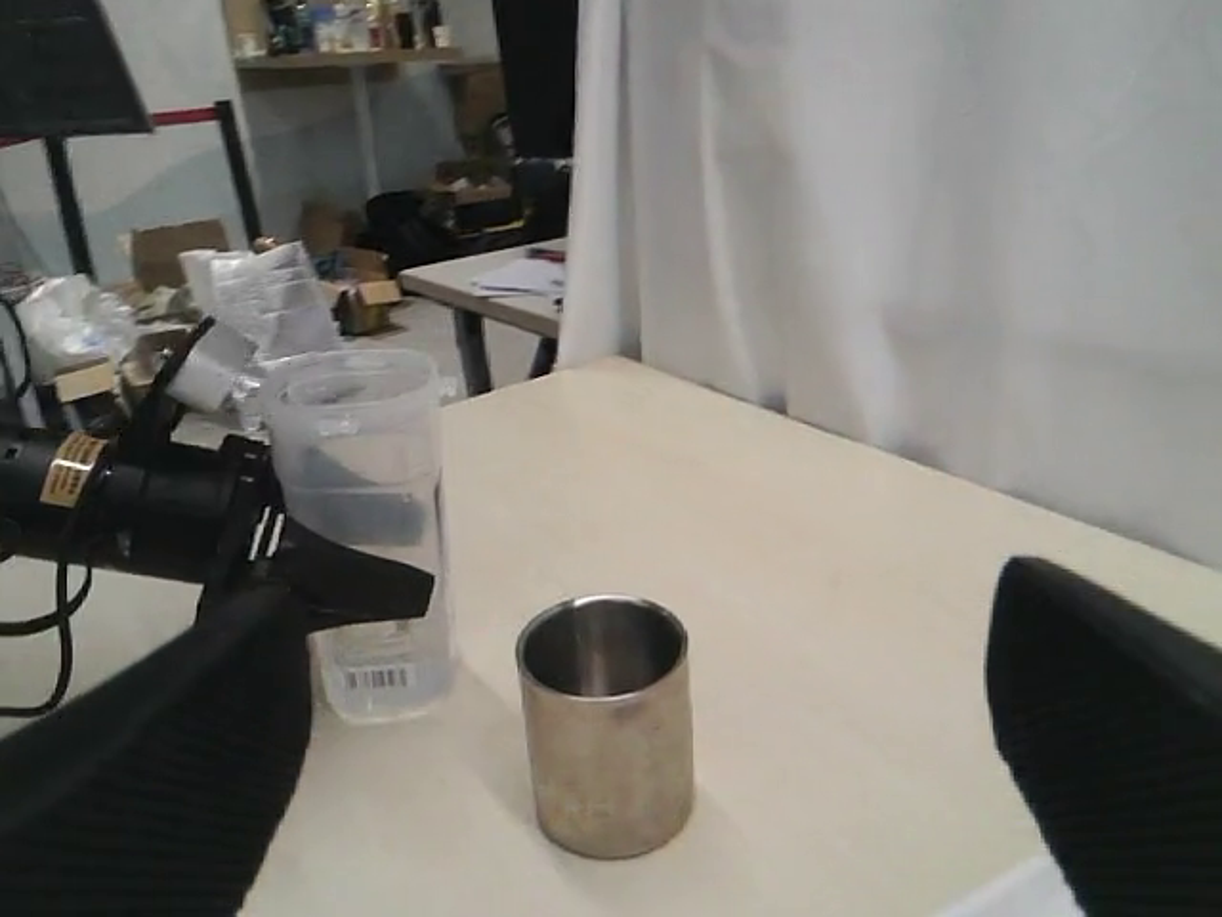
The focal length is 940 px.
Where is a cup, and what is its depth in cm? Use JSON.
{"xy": [600, 658], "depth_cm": 41.2}
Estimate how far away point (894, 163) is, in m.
0.67
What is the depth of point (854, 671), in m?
0.48
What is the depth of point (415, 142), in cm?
404.2
